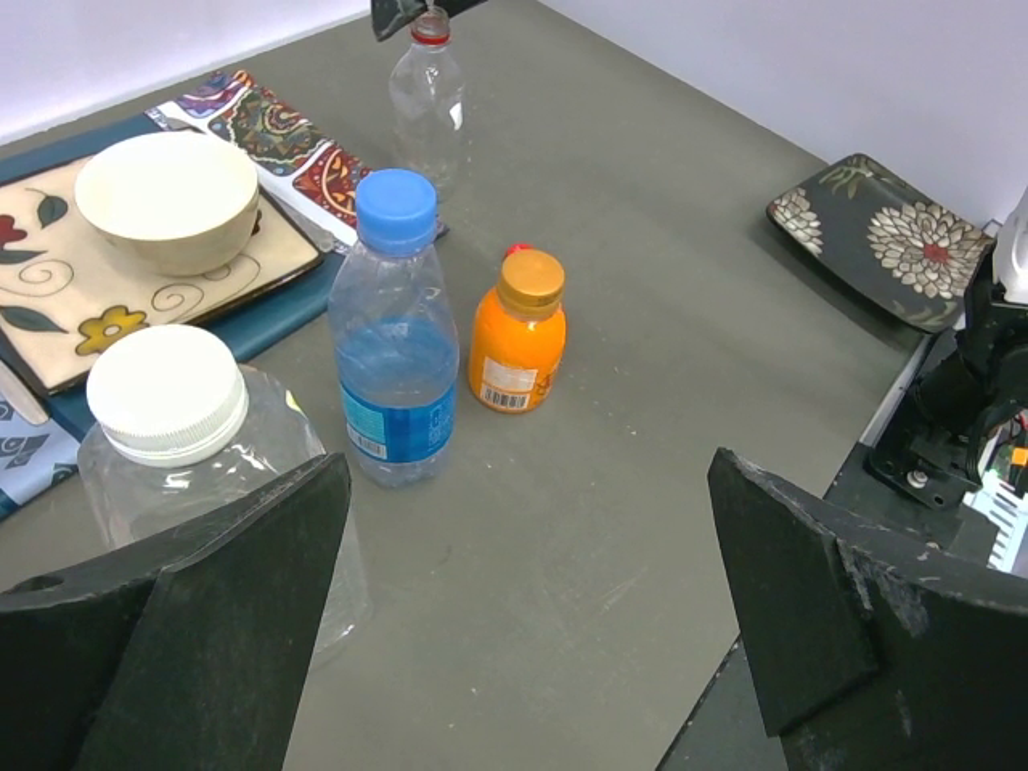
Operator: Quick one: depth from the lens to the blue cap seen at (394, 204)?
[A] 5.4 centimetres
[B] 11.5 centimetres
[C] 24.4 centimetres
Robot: [C]
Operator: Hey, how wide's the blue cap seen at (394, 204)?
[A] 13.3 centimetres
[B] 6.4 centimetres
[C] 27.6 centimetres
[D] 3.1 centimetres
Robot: [D]
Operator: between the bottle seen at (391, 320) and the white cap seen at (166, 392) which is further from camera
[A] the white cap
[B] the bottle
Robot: [B]
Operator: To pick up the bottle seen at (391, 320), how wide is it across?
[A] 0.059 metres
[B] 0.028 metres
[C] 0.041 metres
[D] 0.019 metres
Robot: [A]
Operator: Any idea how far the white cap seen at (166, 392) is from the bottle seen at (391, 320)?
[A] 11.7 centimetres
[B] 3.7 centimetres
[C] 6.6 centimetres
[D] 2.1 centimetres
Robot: [A]
